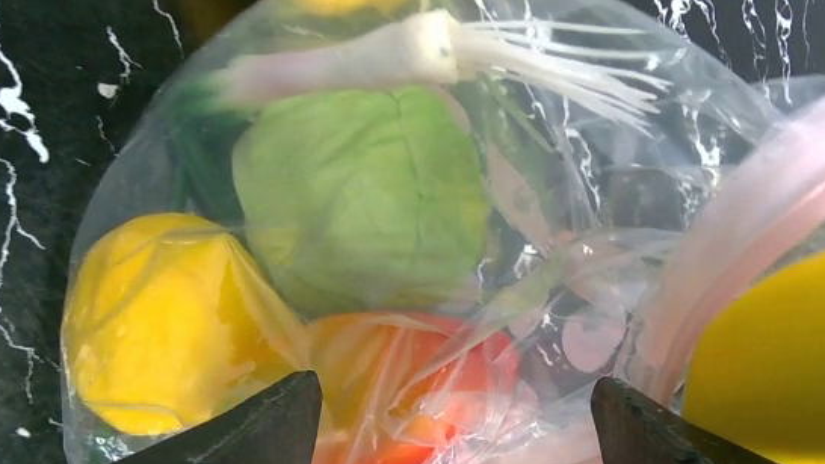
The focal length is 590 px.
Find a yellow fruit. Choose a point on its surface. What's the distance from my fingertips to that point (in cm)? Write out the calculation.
Where the fingertips would meet: pixel (457, 394), depth ≈ 14.9 cm
Yellow fruit: pixel (179, 331), depth ≈ 17.8 cm
Forward = object depth - fingertip depth = 17.8 - 14.9 = 2.9 cm
Right of the fingertips ≈ -8.5 cm
Down from the fingertips ≈ -1.5 cm
Total distance = √(forward² + right² + down²) = √(2.9² + (-8.5)² + (-1.5)²) = 9.1 cm
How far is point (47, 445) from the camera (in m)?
0.22
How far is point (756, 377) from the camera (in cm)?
11.1
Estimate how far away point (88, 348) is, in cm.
17.6
